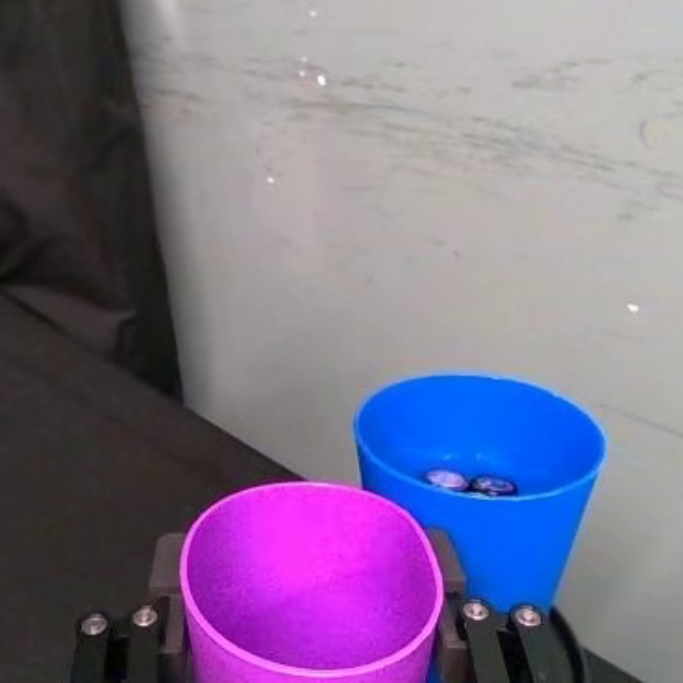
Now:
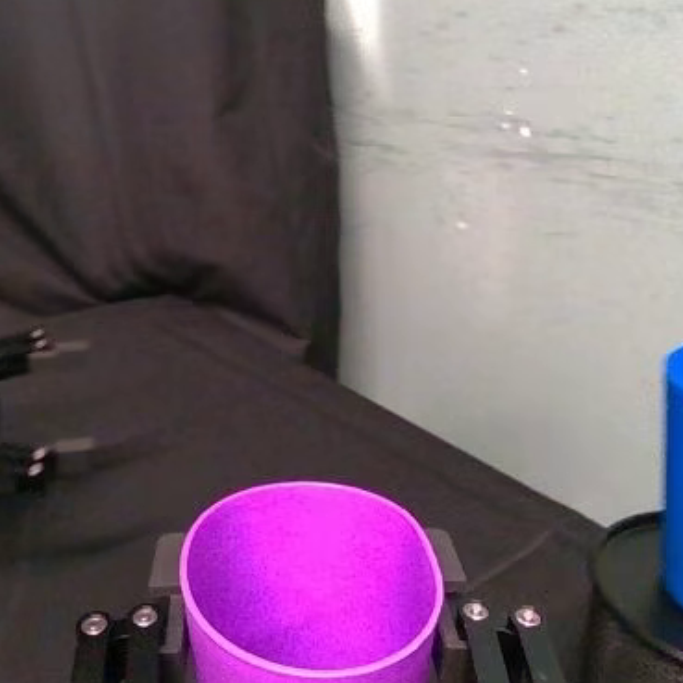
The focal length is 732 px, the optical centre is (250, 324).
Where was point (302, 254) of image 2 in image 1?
[102, 223]
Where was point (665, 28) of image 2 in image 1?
out of view
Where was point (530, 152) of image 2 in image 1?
[327, 102]
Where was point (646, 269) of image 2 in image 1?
[445, 224]
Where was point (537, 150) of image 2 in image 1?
[334, 100]
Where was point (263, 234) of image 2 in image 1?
[54, 204]
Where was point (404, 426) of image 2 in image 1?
[193, 423]
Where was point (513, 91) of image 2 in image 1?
[306, 36]
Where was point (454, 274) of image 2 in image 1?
[268, 232]
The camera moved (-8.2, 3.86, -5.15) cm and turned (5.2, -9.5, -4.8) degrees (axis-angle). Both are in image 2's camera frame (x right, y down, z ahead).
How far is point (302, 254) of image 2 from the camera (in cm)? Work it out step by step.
Same point in image 1: (102, 223)
Lens distortion: small
Corrected for the turn = (102, 223) rotated by (-5.2, 9.5, 4.8) degrees = (232, 285)
Parallax in x = 232 - 302 = -70 px
Pixels from centre = 232 - 250 = -18 px
Depth = (focal length * move right - pixels from centre * move ahead) / parallax = (732 * (-8.2) - (-18) * (-5.15)) / (-70) = (-6002.4 - 92.7) / (-70) = -6095.1 / (-70) = 87.1 cm
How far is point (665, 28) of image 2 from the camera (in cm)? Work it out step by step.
Same point in image 1: out of view, so can't triangulate
Depth ≈ 59.9 cm
